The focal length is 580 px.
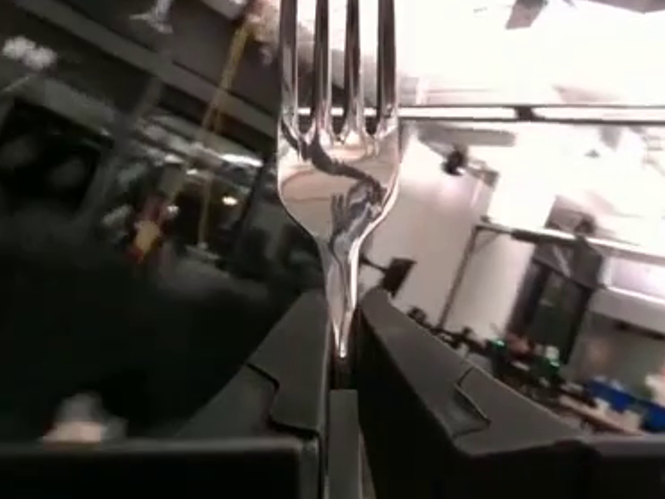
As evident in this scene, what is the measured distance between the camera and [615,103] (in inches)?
164.03

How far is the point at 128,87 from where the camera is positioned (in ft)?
13.99

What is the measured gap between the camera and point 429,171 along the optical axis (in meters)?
5.03

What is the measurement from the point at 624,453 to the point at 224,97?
492.4 centimetres

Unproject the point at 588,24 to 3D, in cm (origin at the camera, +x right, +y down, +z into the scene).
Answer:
(158.2, -139.6, 362.7)

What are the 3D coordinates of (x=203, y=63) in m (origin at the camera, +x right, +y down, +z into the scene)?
(-1.043, -1.495, 4.573)

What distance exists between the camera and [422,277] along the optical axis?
4656 millimetres

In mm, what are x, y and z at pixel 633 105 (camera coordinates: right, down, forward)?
(2086, -1007, 4114)

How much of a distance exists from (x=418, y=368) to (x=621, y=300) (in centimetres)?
587.9

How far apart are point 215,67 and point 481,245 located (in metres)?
2.57

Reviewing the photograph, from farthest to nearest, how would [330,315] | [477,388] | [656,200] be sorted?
[656,200]
[330,315]
[477,388]

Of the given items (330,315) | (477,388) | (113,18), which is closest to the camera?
(477,388)

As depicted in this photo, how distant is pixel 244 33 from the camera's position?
15.615 ft

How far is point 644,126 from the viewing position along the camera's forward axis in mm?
4231

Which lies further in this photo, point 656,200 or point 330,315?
point 656,200

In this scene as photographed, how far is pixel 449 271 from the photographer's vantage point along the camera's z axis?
4.69 metres

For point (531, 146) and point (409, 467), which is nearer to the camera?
point (409, 467)

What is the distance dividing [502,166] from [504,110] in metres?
0.57

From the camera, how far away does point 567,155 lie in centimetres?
490.6

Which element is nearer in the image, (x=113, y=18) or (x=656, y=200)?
(x=113, y=18)

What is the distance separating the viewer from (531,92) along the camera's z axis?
4397 mm

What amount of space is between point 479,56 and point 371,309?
4.56 meters

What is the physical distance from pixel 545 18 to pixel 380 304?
13.614ft
